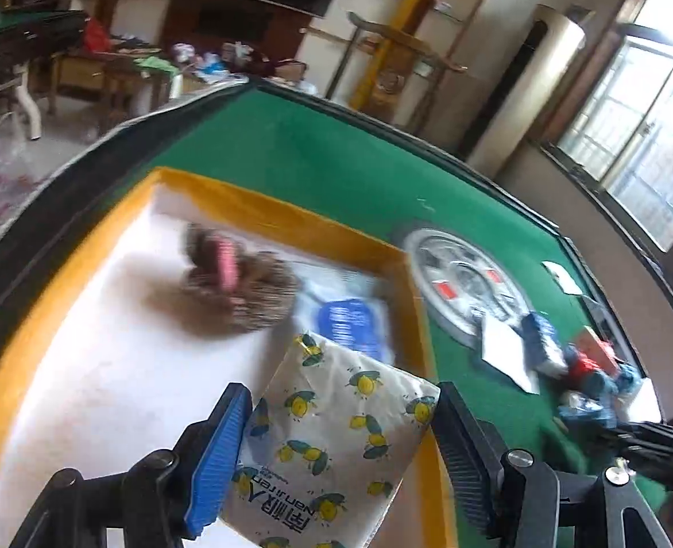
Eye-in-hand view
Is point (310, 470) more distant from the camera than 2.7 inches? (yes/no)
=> yes
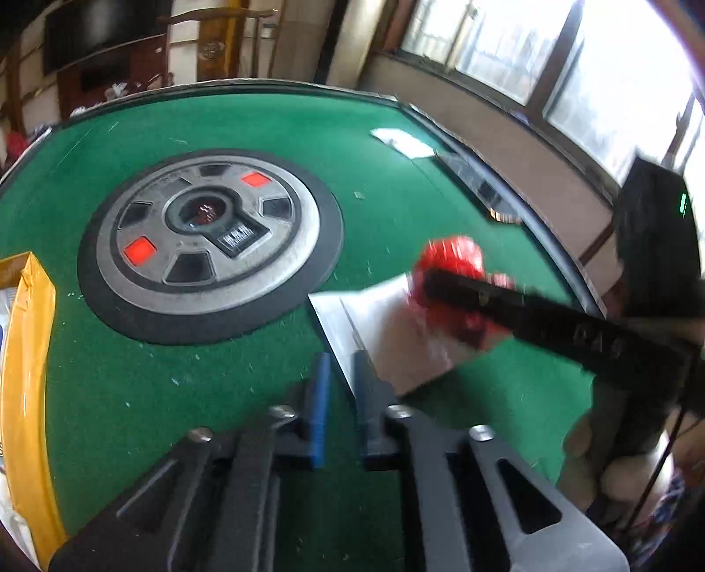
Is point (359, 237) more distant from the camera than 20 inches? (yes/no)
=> no
